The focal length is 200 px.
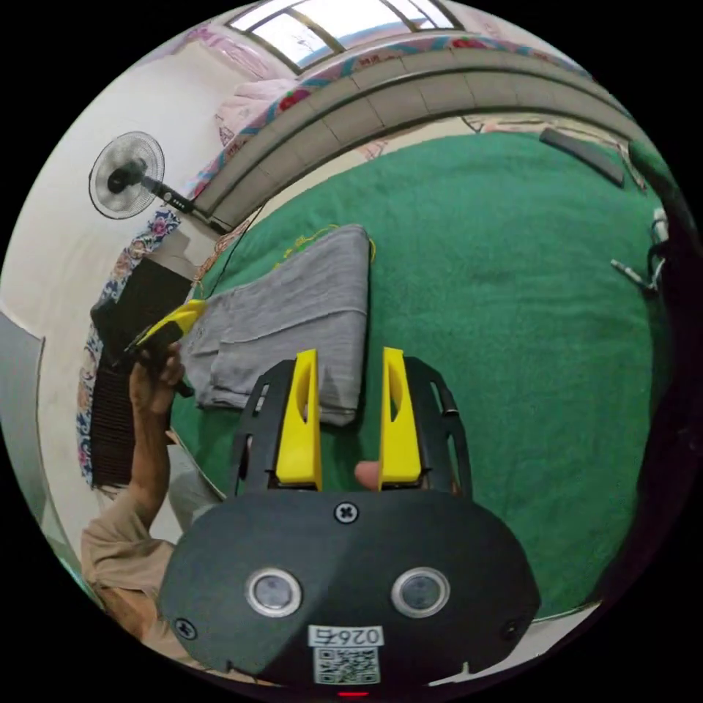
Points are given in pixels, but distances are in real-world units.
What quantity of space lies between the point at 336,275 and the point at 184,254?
5.278 feet

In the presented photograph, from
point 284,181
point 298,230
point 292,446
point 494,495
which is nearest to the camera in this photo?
point 292,446

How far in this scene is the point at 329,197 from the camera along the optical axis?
1.287ft

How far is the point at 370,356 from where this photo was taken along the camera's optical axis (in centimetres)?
23.3

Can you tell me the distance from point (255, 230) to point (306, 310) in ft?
1.876

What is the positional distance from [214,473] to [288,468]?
0.475m

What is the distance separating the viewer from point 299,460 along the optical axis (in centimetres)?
6.4

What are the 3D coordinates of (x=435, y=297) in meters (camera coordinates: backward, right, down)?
(-0.209, 0.090, -0.064)

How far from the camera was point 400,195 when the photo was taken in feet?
0.917

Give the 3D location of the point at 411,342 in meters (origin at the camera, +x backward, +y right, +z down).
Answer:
(-0.212, 0.061, -0.015)

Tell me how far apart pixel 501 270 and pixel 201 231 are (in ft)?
6.397

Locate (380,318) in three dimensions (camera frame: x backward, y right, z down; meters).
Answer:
(-0.240, 0.032, -0.046)

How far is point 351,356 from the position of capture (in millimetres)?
208

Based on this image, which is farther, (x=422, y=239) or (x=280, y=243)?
(x=280, y=243)

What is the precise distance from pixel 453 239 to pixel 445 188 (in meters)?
0.118

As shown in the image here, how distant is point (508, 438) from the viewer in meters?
0.138

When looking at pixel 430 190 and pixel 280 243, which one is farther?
pixel 280 243

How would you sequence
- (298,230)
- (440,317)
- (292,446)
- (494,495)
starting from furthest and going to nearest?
1. (298,230)
2. (440,317)
3. (494,495)
4. (292,446)

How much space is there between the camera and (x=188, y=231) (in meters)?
1.110

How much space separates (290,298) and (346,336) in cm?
13.1

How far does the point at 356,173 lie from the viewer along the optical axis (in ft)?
1.212

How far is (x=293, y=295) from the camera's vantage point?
290 millimetres

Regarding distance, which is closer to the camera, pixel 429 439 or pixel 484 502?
pixel 429 439
